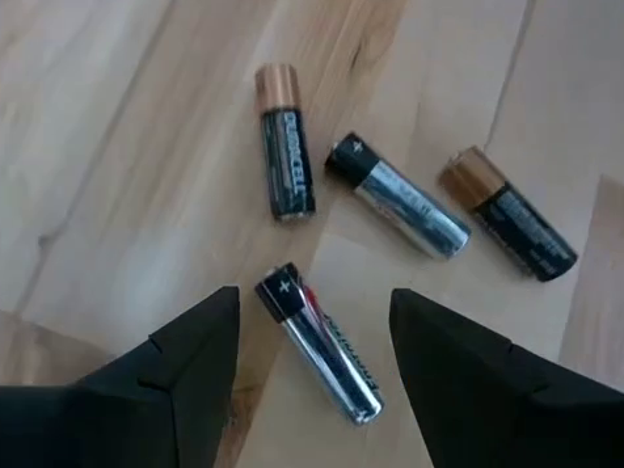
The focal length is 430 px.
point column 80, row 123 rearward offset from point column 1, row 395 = 9.9 cm
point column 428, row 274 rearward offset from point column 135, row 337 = 2.0 cm
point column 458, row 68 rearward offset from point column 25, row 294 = 4.0 cm
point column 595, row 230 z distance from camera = 16.0 cm
